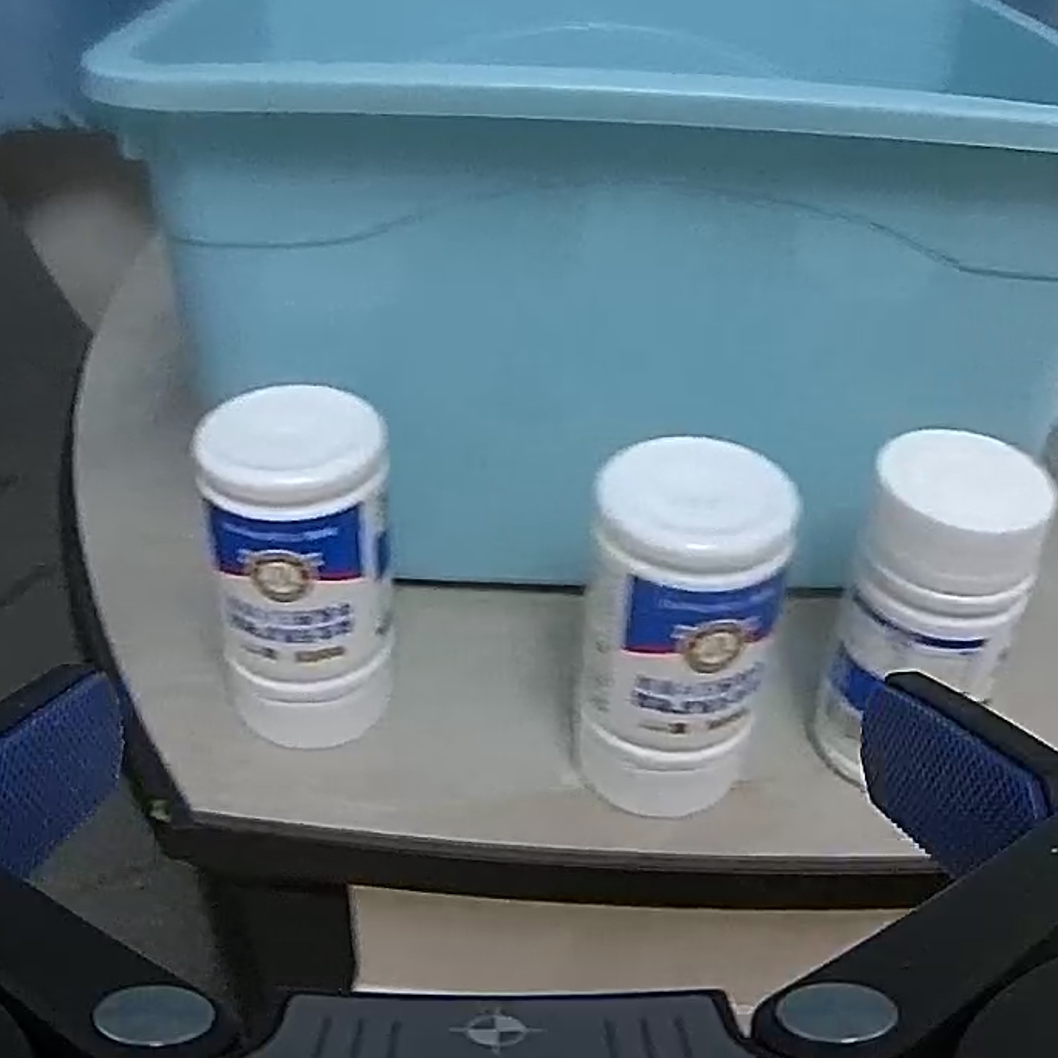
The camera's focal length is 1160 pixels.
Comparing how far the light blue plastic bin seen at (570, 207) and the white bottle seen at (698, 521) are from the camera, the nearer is the white bottle.
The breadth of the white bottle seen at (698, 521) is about 4.5 cm.
